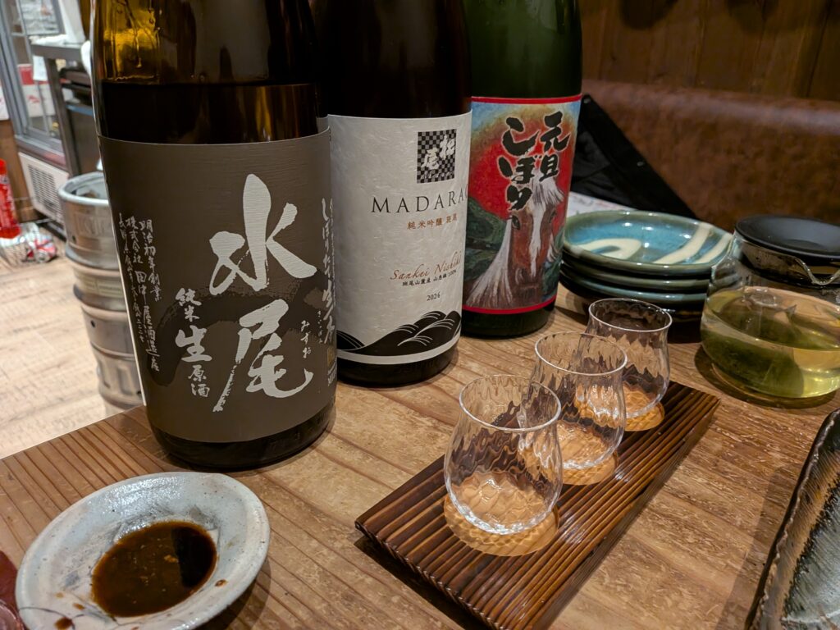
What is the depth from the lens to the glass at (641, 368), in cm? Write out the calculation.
Edge pixels: (631, 299), (626, 431)
Actual size across the view ≈ 7.5 cm
Size in pixels = √((631 - 626)² + (431 - 299)²) = 132 px
Focal length ≈ 580 px
Distance from the camera = focal length × actual size / size in pixels = 580 × 7.5 / 132 = 33.0 cm
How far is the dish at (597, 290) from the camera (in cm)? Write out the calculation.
Edge pixels: (562, 286), (702, 307)
Actual size across the view ≈ 12.5 cm
Size in pixels = √((702 - 562)² + (307 - 286)²) = 142 px
Distance from the camera = focal length × actual size / size in pixels = 580 × 12.5 / 142 = 51.1 cm
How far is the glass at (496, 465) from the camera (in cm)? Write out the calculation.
Edge pixels: (502, 374), (502, 535)
Actual size across the view ≈ 6.9 cm
Size in pixels = 535 - 374 = 161 px
Distance from the camera = focal length × actual size / size in pixels = 580 × 6.9 / 161 = 24.9 cm
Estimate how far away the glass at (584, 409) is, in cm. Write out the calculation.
Edge pixels: (576, 332), (576, 469)
Actual size across the view ≈ 6.8 cm
Size in pixels = 469 - 332 = 137 px
Distance from the camera = focal length × actual size / size in pixels = 580 × 6.8 / 137 = 28.8 cm
